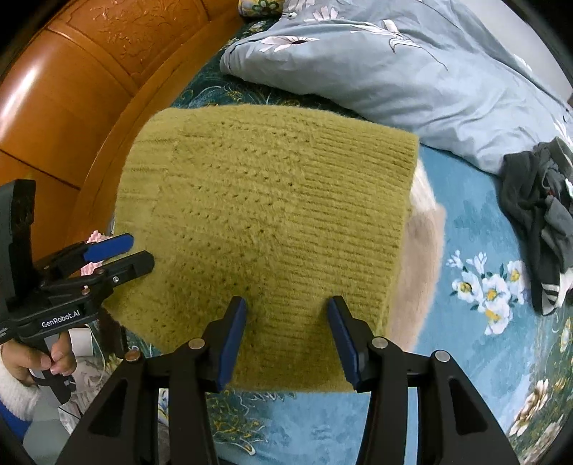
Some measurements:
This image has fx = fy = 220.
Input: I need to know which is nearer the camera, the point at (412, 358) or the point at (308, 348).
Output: The point at (412, 358).
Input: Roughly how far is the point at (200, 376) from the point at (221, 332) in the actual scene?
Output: 0.025 m.
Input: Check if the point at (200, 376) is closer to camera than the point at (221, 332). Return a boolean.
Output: True
